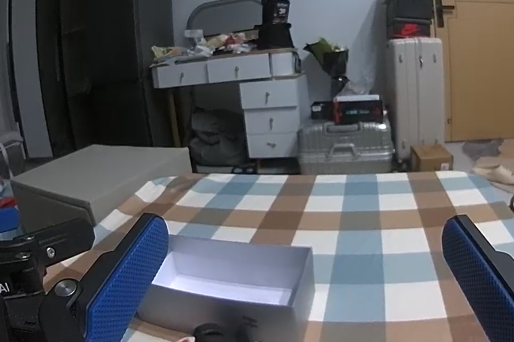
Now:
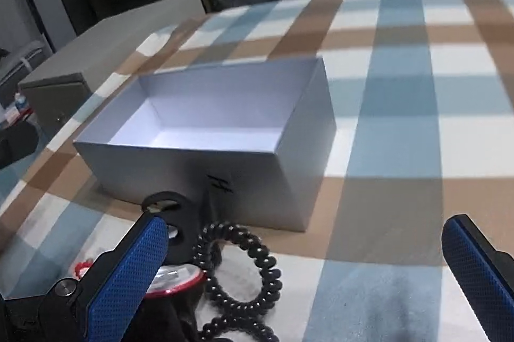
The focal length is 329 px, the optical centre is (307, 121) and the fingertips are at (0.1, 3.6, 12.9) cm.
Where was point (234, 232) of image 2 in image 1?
out of view
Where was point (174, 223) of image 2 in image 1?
out of view
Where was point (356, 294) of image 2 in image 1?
out of view
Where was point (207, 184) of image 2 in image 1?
[241, 321]
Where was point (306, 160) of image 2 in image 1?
[302, 310]
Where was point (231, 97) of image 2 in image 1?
[242, 264]
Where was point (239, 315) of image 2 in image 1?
out of view
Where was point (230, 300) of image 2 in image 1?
out of view
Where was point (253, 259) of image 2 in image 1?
out of view
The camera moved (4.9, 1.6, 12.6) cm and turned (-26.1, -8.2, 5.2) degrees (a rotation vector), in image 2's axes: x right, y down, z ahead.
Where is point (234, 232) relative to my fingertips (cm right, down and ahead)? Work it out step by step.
Same point in image 1: out of view, so can't triangulate
Estimated depth ≈ 13.7 cm
Right of the camera ≈ -3.2 cm
Down from the camera ≈ 4.9 cm
From the fingertips = (right, down, depth) - fingertips = (-3.2, 4.9, 13.7) - (0.1, 3.6, 12.9) = (-3.3, 1.3, 0.8) cm
If I closed now, would that point be between the fingertips? maybe
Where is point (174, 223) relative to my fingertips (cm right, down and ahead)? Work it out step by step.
Same point in image 1: out of view, so can't triangulate
Estimated depth ≈ 15.9 cm
Right of the camera ≈ -7.1 cm
Down from the camera ≈ 5.5 cm
From the fingertips = (right, down, depth) - fingertips = (-7.1, 5.5, 15.9) - (0.1, 3.6, 12.9) = (-7.2, 1.9, 3.0) cm
If I closed now, would that point be between the fingertips? no
